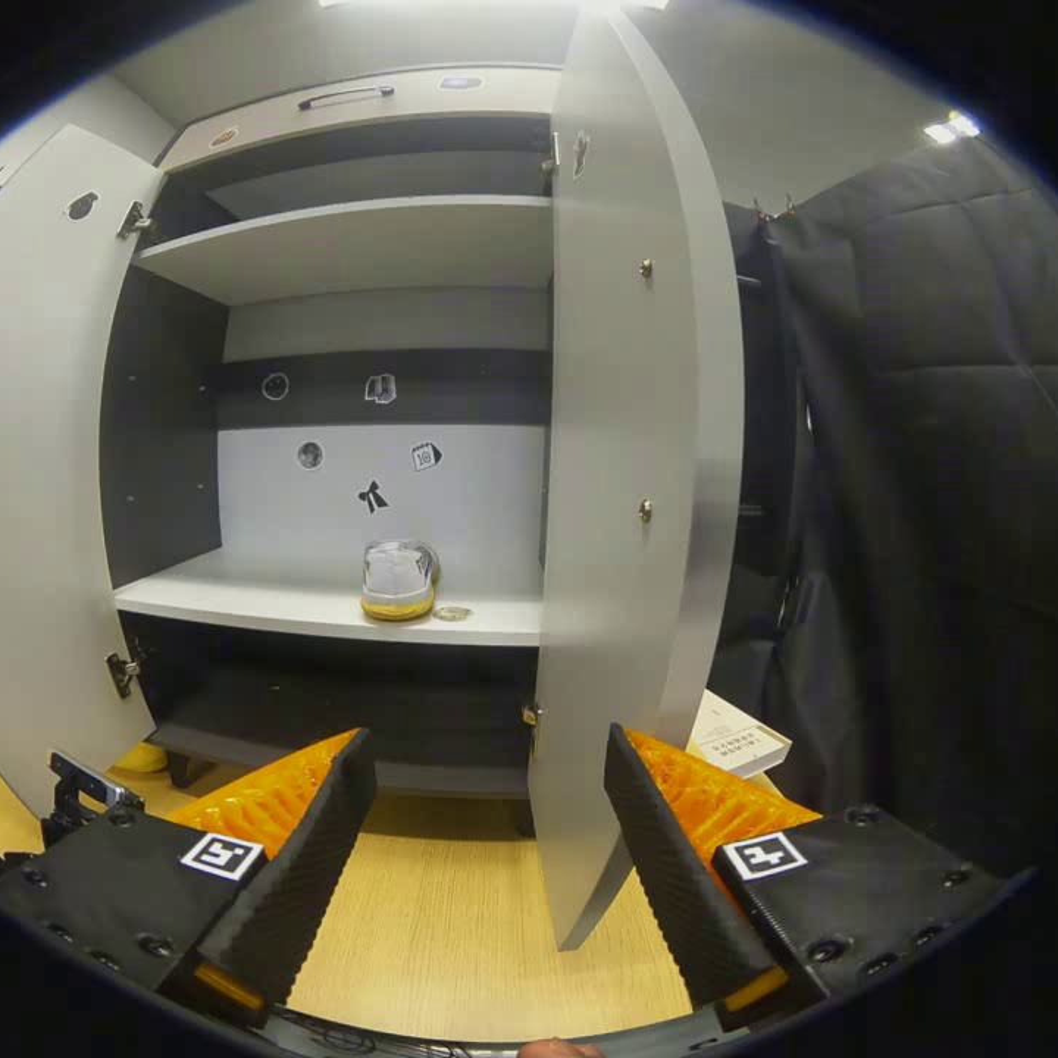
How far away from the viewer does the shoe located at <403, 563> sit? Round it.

Along the camera's viewing axis, the shoe located at <403, 563> is 16 inches out.

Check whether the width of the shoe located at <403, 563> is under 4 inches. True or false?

True

